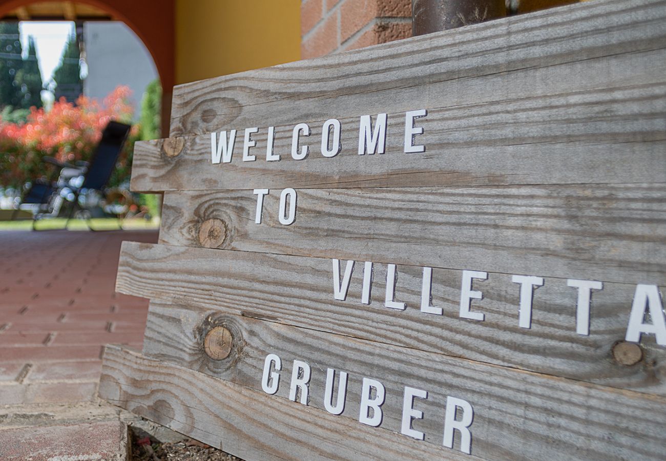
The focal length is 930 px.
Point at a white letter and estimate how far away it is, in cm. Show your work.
Position in the image: (458, 424)
Edges: (456, 398), (460, 450)
Size in the image = sqrt((460 - 456)**2 + (450 - 398)**2) = 52 px
Physical size ~ 4.8 cm
Depth = focal length * physical size / size in the image = 930 * 4.8 / 52 = 85.8 cm
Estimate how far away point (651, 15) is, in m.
0.840
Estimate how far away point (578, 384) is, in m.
0.842
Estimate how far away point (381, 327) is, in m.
0.861
